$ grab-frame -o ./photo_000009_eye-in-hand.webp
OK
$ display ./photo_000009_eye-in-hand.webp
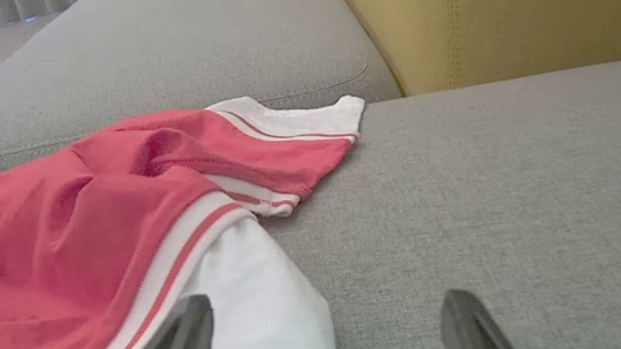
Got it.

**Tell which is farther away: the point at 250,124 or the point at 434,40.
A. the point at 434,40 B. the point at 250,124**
A

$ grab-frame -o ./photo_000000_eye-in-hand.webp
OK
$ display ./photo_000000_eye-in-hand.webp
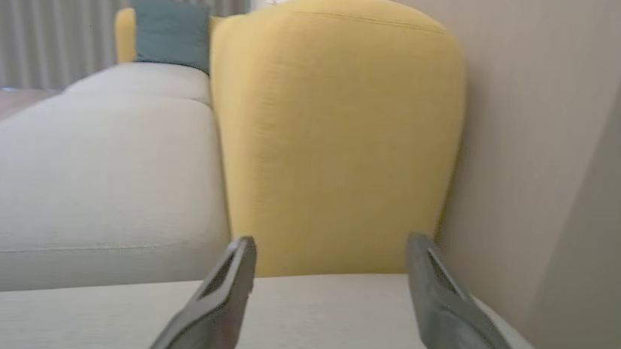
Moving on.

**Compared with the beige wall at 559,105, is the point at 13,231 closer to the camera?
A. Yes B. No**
B

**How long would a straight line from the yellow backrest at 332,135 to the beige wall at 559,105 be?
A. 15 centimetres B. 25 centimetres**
B

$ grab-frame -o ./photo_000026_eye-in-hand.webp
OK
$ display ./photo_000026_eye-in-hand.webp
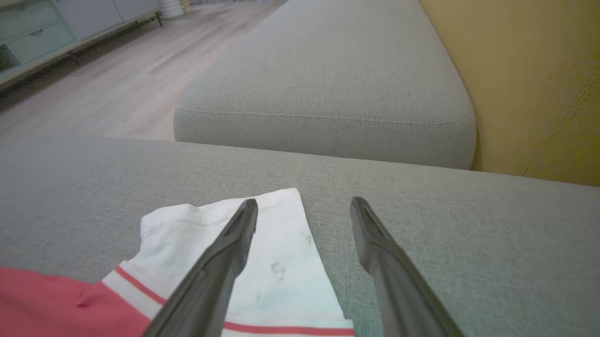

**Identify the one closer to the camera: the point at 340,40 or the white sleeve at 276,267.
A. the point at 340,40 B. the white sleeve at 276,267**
B

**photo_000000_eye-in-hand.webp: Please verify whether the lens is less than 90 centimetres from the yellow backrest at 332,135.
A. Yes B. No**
A

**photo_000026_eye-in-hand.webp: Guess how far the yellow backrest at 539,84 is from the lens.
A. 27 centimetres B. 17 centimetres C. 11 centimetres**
A

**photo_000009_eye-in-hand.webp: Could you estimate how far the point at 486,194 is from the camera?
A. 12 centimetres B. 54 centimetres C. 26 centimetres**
C

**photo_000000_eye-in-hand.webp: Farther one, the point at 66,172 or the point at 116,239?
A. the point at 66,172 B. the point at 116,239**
A

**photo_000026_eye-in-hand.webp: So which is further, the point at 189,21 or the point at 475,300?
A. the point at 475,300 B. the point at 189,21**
B

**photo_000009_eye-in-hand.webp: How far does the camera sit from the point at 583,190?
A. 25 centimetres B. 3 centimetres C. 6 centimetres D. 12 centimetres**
A

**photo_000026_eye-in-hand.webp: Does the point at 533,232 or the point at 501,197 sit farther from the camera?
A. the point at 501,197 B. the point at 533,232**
A

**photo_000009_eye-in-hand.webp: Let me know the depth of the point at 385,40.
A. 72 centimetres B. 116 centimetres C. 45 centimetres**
A

